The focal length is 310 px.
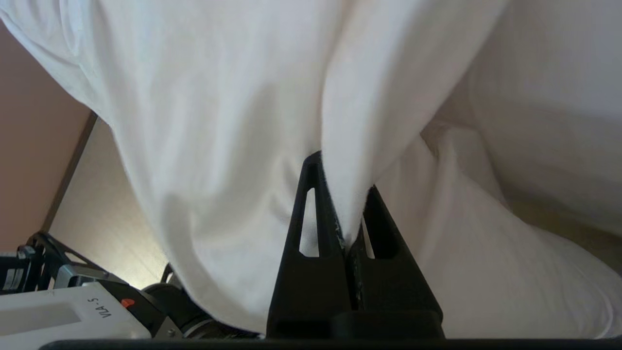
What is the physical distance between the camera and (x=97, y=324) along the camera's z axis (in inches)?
16.50

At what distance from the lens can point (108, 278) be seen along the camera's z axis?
558 millimetres

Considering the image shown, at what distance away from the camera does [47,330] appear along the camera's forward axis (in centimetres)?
38.1

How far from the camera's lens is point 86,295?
47.4 cm

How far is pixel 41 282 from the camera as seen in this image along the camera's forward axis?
60.1cm

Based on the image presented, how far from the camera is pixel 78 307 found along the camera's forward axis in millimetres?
440

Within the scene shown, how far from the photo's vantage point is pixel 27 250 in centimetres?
60.9

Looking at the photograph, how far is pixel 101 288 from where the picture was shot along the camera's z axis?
1.660 feet
